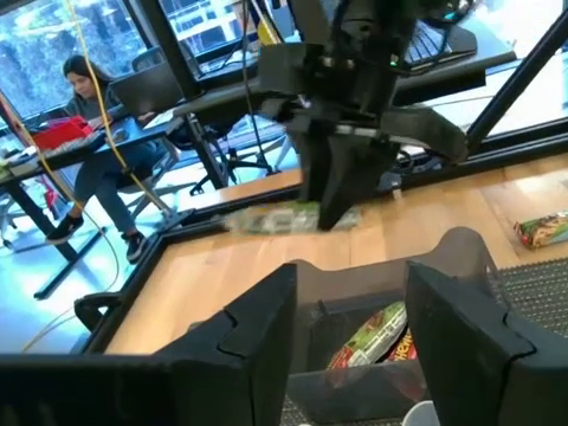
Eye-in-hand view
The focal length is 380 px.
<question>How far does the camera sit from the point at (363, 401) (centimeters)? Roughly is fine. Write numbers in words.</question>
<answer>twenty-nine centimetres</answer>
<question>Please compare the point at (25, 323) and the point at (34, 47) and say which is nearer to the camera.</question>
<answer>the point at (25, 323)</answer>
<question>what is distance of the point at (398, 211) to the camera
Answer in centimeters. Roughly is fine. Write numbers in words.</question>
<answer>fifty-five centimetres</answer>
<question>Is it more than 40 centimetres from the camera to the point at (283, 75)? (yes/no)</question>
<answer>no</answer>
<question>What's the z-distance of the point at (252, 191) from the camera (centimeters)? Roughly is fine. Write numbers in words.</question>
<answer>seventy-four centimetres</answer>
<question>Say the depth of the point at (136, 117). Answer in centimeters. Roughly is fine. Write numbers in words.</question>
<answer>two hundred twenty-seven centimetres</answer>
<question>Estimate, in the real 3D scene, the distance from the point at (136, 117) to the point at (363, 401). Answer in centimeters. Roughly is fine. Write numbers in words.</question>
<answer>two hundred twenty-eight centimetres</answer>
